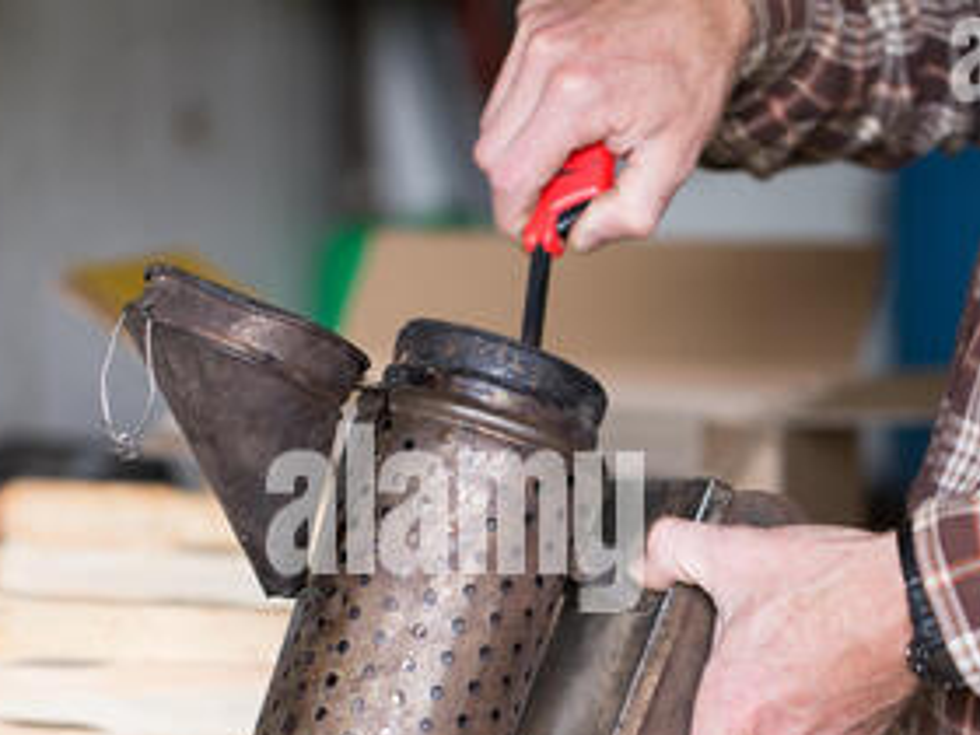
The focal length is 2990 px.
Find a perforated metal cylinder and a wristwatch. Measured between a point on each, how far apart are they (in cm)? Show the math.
Perforated metal cylinder: at (421, 638), depth ~ 113.3 cm
Wristwatch: at (925, 624), depth ~ 117.1 cm
Difference across the image ~ 19.7 cm
Depth difference = 117.1 - 113.3 = 3.8 cm
Total distance = sqrt(difference across the image**2 + depth difference**2) = sqrt(19.7**2 + 3.8**2) = 20.1 cm
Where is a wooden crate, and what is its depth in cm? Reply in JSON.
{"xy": [36, 719], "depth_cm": 142.5}
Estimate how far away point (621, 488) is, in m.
1.23
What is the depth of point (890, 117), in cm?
142.4
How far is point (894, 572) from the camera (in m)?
1.17
